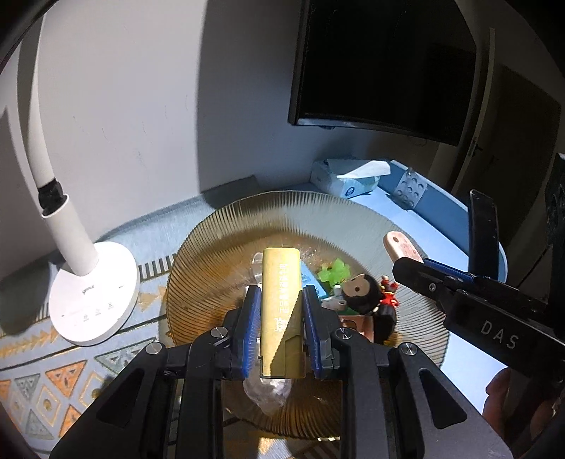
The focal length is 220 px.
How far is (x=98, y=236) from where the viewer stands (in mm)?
253

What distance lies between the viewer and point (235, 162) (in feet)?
1.10

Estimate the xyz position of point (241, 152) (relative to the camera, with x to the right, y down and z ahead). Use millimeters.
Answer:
(-62, -134, 328)

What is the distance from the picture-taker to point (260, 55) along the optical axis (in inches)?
9.16

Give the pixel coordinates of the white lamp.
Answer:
(87, 293)

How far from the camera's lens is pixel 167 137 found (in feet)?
0.80

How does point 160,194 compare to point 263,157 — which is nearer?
point 160,194

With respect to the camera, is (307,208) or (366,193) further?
(366,193)

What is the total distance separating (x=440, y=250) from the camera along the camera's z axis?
0.34 meters

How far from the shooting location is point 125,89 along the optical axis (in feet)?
0.55

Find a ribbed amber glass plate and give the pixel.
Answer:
(225, 240)

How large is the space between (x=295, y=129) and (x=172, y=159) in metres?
0.22

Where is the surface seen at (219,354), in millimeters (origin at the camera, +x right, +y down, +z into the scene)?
(-22, 44, 70)

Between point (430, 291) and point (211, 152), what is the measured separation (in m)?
0.32

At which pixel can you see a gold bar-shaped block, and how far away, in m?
(281, 304), 0.115 m

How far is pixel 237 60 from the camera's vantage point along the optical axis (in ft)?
0.73

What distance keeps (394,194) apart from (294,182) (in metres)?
0.25

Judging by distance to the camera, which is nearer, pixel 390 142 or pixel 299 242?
pixel 299 242

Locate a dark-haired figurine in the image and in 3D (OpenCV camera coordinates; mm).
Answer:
(363,291), at (77, 52, 188)

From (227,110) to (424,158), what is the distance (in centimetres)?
88.6

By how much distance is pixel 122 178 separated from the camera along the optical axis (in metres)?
0.23
